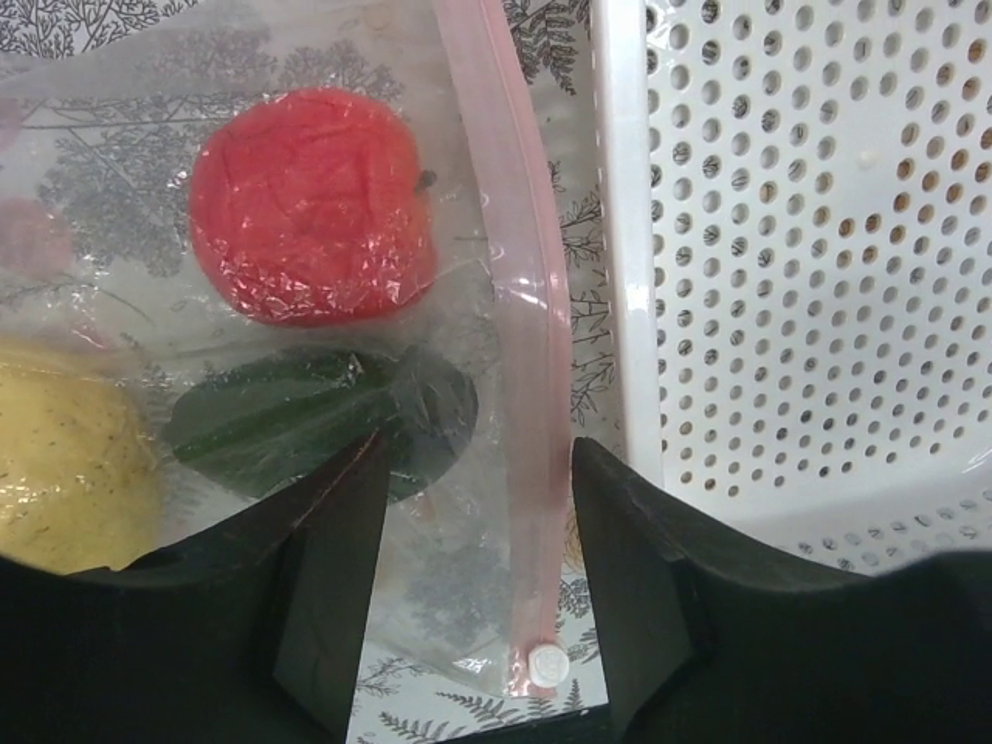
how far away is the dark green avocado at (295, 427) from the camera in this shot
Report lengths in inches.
approx. 7.5 in
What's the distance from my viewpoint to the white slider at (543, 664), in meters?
approx. 0.208 m
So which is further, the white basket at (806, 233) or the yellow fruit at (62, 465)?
the white basket
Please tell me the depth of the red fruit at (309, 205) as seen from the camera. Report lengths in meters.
approx. 0.149 m
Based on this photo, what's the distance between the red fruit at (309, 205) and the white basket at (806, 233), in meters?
approx. 0.179 m
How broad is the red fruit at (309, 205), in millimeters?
approx. 59 mm
